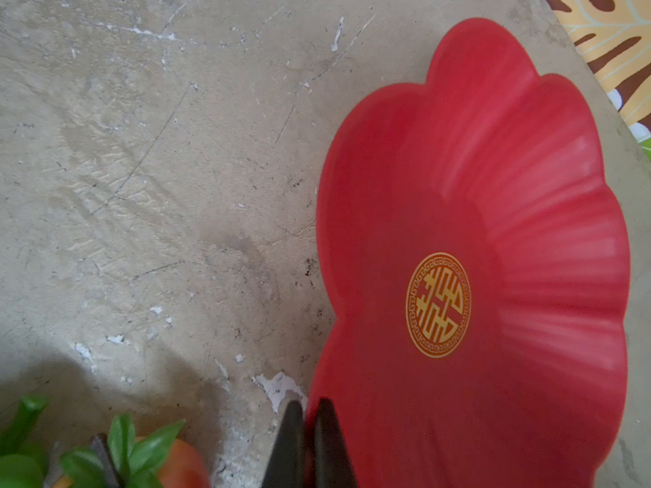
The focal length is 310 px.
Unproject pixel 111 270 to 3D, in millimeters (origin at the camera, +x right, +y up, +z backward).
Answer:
(-99, -12, -135)

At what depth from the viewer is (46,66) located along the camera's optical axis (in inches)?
5.22

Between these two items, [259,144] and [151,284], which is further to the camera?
[259,144]

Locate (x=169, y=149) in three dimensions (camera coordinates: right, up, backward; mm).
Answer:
(-79, 45, -151)

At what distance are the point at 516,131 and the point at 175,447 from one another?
0.765 feet

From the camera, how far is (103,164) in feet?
0.452

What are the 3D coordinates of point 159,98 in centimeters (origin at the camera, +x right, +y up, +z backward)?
(-8.5, 7.0, -15.1)

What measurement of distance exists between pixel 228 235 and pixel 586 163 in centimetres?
21.8

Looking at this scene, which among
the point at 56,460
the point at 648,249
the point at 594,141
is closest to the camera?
the point at 56,460

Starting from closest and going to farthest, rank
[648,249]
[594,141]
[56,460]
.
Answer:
[56,460] < [594,141] < [648,249]

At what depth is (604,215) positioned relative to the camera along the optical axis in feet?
0.669

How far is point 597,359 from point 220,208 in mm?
241

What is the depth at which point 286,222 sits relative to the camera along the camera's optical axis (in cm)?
17.3

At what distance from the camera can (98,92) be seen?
0.140m

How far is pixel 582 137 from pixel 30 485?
0.976 ft

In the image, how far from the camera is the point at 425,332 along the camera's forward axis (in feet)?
0.613

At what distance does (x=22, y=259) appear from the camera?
0.399 feet

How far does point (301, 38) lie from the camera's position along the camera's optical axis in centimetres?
18.9

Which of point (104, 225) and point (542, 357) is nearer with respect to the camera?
point (104, 225)

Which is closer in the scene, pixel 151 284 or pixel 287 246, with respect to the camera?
pixel 151 284

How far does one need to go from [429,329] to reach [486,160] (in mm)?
103

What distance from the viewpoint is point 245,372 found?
0.154 metres

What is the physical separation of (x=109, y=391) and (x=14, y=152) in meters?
0.107
